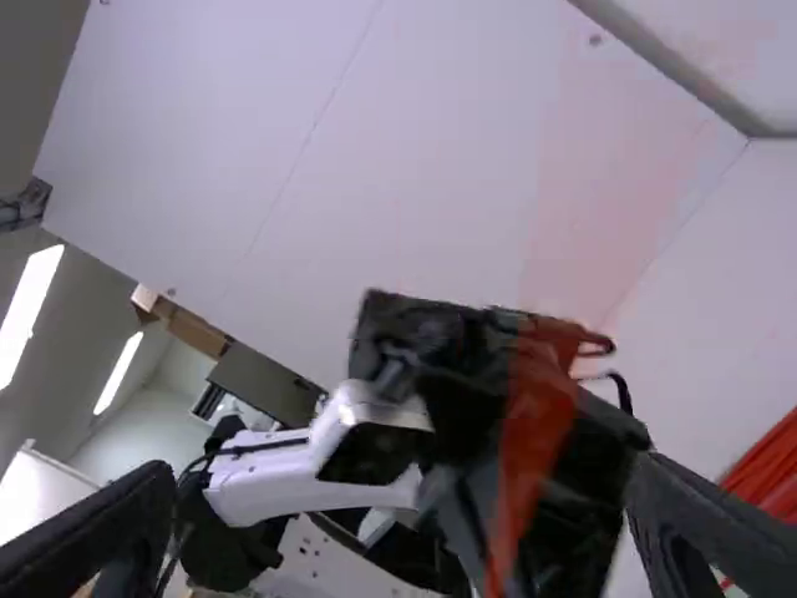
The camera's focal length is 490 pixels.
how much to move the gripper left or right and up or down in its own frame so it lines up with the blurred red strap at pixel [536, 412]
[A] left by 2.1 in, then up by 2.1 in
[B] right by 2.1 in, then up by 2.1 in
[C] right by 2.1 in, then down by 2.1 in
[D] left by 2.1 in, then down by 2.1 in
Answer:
[C]
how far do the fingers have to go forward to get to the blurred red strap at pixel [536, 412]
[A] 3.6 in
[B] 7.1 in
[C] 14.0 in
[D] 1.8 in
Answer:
[A]
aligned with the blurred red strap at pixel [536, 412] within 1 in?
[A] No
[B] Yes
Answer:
[A]
